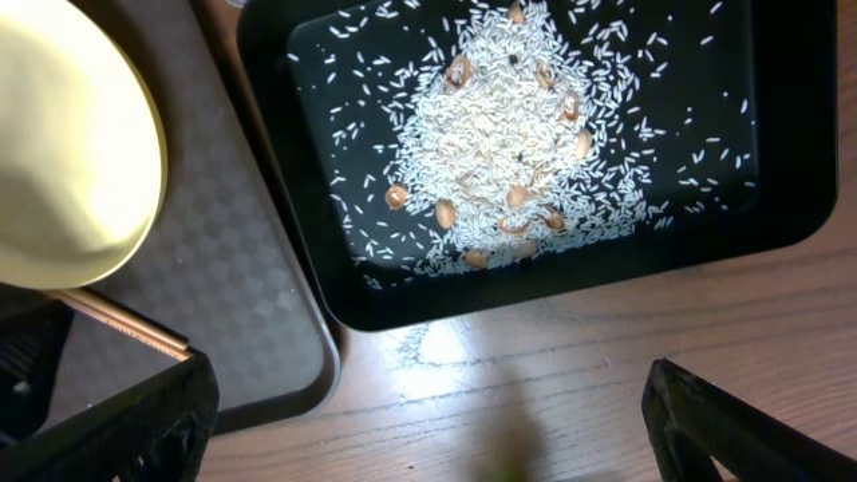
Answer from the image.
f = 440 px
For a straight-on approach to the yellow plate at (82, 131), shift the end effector 8 inches left and 1 inch up.
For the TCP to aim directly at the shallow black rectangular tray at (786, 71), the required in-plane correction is 7 inches right and 2 inches up.
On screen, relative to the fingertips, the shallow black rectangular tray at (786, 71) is higher.
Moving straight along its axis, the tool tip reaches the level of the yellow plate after 8 inches.
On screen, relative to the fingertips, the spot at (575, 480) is lower.
